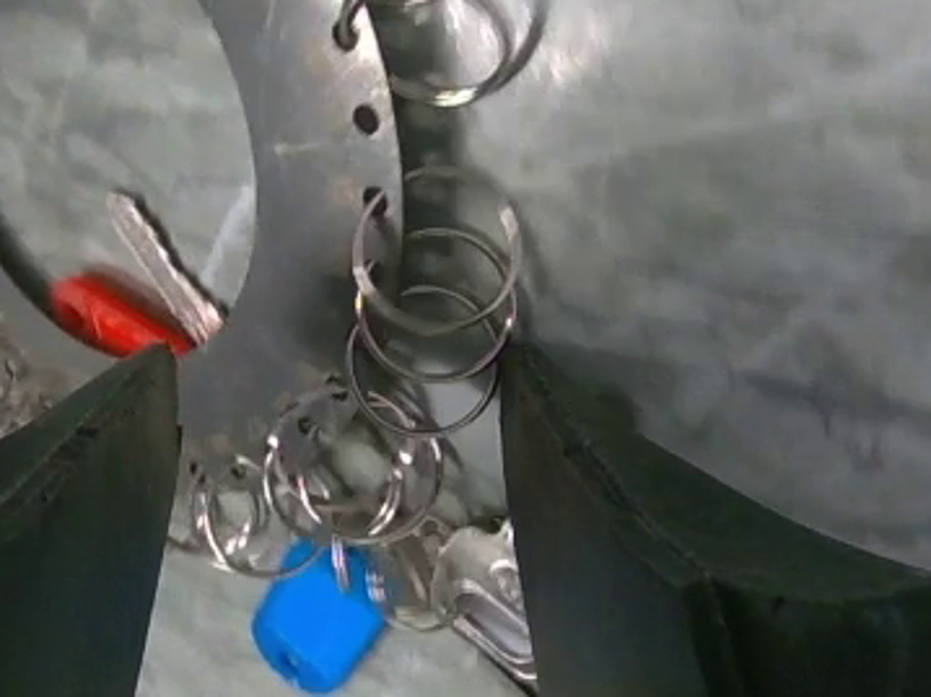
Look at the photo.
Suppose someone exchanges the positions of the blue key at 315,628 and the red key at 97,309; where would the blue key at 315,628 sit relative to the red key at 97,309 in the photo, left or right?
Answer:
left
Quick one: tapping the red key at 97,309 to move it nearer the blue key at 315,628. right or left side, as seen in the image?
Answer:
left
